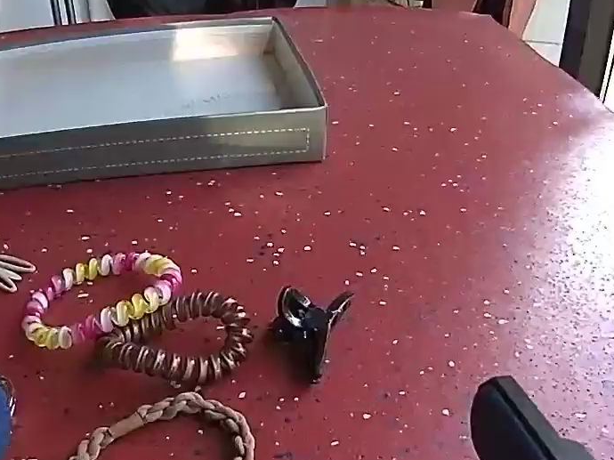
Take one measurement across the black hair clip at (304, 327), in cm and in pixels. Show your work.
True size ≈ 2.0 cm
Endpoints: (278, 317), (328, 336)
Apparent size = √((328 − 278)² + (336 − 317)²) = 53 px
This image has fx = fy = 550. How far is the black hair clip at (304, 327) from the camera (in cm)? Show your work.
Distance from the camera = focal length × true size / apparent size = 550 × 2.0 / 53 = 20.8 cm
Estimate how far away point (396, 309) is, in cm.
23.0
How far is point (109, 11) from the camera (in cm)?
128.5
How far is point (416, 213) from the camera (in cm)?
28.4
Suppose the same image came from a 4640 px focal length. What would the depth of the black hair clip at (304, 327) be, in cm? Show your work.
Distance from the camera = focal length × true size / apparent size = 4640 × 2.0 / 53 = 175.1 cm
